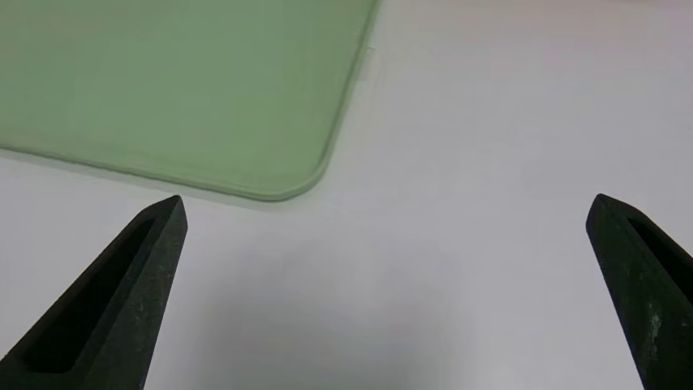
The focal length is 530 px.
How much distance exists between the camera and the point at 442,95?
1.152 feet

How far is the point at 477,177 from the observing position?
0.317 meters

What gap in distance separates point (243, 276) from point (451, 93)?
18.0cm

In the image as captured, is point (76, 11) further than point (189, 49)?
Yes

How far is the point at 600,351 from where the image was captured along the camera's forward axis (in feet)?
0.853

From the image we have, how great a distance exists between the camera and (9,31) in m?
0.399

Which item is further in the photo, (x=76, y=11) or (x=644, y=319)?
(x=76, y=11)

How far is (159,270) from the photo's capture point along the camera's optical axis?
0.104m

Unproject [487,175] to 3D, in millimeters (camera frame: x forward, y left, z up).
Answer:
(317, -84, 11)

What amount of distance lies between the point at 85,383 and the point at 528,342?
238mm

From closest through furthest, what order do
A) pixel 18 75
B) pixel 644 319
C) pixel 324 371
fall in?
pixel 644 319, pixel 324 371, pixel 18 75

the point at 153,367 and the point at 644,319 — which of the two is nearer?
the point at 644,319

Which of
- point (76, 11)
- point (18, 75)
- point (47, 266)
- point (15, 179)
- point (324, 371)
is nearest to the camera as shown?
point (324, 371)

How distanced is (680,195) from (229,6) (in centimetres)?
32.7

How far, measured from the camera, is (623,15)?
383mm

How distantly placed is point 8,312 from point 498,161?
0.967ft

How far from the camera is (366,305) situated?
278 millimetres

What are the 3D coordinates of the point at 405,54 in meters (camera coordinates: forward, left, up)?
(0.371, -0.040, 0.096)

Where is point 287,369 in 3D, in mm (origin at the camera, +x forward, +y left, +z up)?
(261, 30, -88)

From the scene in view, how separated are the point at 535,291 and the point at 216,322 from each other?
0.560ft

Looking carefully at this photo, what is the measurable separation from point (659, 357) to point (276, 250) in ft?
0.748

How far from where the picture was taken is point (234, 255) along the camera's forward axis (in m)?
0.296

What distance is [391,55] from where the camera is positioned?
371mm
